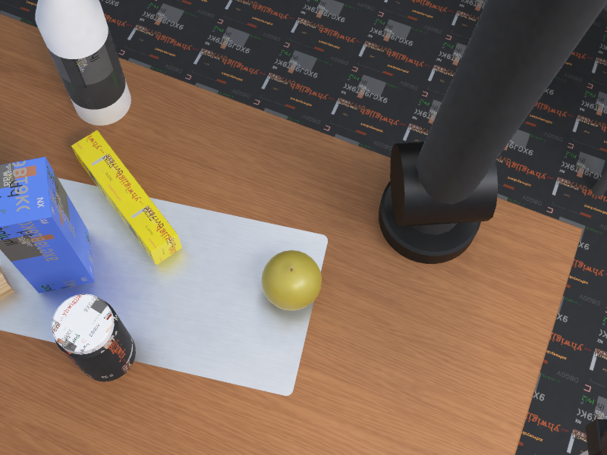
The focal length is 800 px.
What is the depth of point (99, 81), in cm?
98.7
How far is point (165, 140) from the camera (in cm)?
106.5
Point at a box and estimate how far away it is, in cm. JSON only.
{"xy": [42, 227], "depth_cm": 82.2}
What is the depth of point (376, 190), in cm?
104.0
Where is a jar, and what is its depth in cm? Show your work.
Location: (93, 337)
Edges: (71, 360), (117, 314)
Apparent size = √((117 - 71)² + (360 - 314)²) = 65 px
True size ≈ 6.5 cm
Depth = focal length × true size / apparent size = 800 × 6.5 / 65 = 80.0 cm
